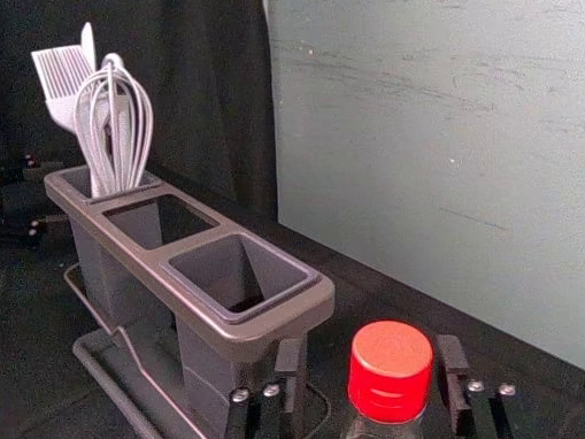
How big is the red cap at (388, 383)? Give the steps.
True size ≈ 3.5 cm
Endpoints: (385, 422), (394, 321)
Apparent size = √((394 − 385)² + (422 − 321)²) = 101 px
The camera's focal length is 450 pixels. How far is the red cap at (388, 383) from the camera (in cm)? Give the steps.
Distance from the camera = focal length × true size ÷ apparent size = 450 × 3.5 ÷ 101 = 15.6 cm
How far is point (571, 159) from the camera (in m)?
0.637
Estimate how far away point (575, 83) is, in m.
0.605
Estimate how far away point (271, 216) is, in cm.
109.9
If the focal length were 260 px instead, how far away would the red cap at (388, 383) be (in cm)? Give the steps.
Distance from the camera = focal length × true size ÷ apparent size = 260 × 3.5 ÷ 101 = 9.0 cm
